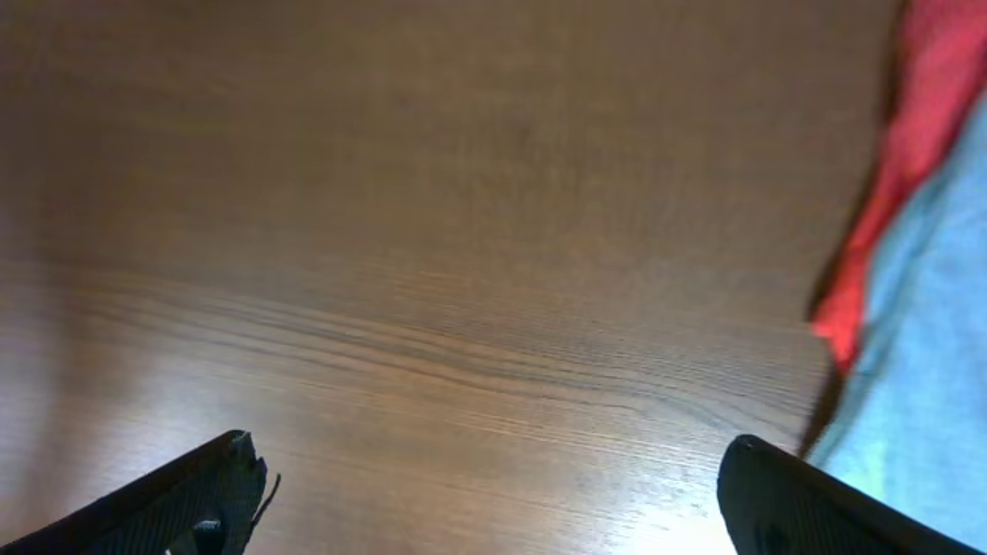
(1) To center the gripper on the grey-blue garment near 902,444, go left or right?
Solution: Right
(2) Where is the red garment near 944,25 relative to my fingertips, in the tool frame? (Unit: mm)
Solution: Right 225 mm, up 82 mm and forward 207 mm
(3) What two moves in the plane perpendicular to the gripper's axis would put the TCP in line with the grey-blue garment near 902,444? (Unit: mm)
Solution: Right 233 mm and down 132 mm
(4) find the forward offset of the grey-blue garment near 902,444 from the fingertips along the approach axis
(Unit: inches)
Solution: 5.7 in
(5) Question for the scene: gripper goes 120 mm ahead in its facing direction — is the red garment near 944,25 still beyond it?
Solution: Yes
